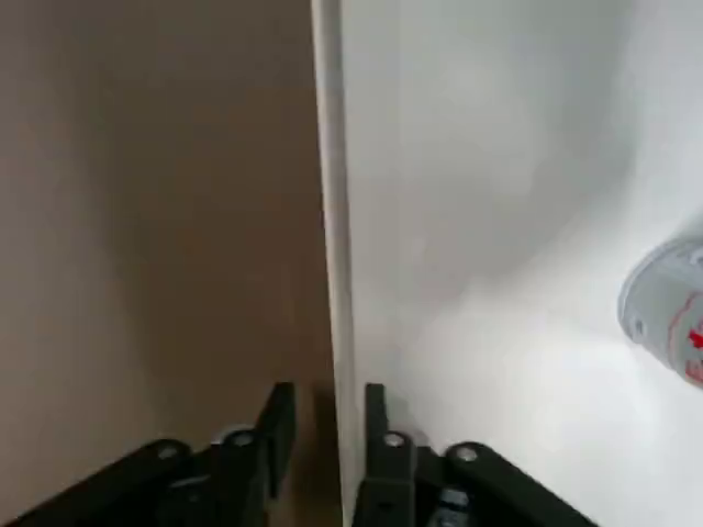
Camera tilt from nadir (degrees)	21
